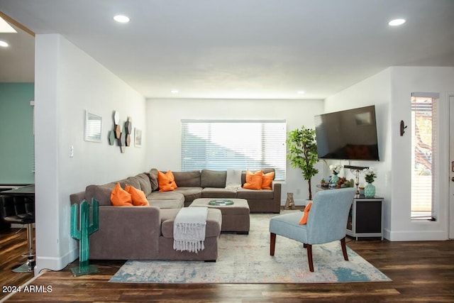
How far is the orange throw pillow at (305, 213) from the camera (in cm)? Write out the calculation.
Edges: (311, 201), (302, 225)
Real size ≈ 28.3 cm
Apparent size = √((311 − 302)² + (225 − 201)²) = 26 px
Focal length ≈ 330 px
Distance = focal length × real size ÷ apparent size = 330 × 28.3 ÷ 26 = 359.2 cm
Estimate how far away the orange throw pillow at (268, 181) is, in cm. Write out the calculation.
Edges: (269, 172), (267, 189)
Real size ≈ 37.9 cm
Apparent size = √((269 − 267)² + (189 − 172)²) = 17 px
Distance = focal length × real size ÷ apparent size = 330 × 37.9 ÷ 17 = 735.7 cm
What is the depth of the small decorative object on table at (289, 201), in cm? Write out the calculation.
Edges: (289, 192), (289, 209)
Real size ≈ 38.7 cm
Apparent size = 209 − 192 = 17 px
Distance = focal length × real size ÷ apparent size = 330 × 38.7 ÷ 17 = 751.2 cm
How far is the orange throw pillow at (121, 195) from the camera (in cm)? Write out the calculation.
Edges: (118, 182), (118, 206)
Real size ≈ 28.2 cm
Apparent size = 206 − 182 = 24 px
Distance = focal length × real size ÷ apparent size = 330 × 28.2 ÷ 24 = 387.8 cm
